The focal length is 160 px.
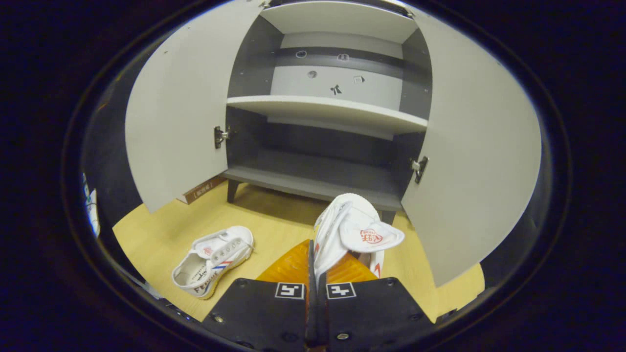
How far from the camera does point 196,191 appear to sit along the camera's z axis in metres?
0.403

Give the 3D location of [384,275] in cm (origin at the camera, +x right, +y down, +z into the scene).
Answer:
(15.0, 23.0, 24.7)

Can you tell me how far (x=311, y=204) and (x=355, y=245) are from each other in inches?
14.36

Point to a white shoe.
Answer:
(360, 220)

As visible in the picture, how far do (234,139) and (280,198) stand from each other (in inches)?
9.62

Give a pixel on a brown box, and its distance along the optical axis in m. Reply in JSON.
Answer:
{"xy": [200, 189], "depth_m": 0.423}

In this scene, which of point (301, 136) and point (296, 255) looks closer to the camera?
point (296, 255)

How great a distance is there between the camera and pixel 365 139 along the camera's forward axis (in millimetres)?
515

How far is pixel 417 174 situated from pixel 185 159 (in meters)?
0.467

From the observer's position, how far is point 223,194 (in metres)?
0.455

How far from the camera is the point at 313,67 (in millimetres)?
436

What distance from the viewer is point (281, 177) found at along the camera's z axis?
36.1cm

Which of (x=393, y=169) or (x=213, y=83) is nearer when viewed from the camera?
(x=213, y=83)

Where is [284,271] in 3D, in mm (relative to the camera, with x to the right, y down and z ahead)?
(-20, 70, 88)

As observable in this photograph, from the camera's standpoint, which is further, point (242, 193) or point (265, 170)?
point (242, 193)

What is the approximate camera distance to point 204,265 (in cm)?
19.2

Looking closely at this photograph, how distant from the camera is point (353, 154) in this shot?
0.548 metres

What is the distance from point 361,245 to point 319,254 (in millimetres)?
34

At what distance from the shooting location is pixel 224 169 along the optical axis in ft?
1.167
